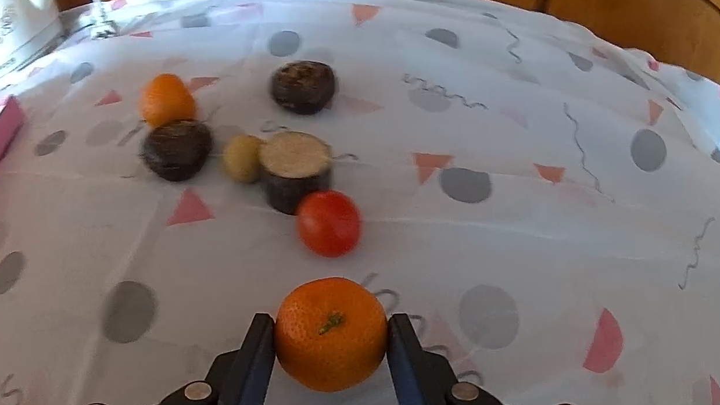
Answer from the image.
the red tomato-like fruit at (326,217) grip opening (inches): 1.1
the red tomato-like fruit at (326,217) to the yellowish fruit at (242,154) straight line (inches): 2.4
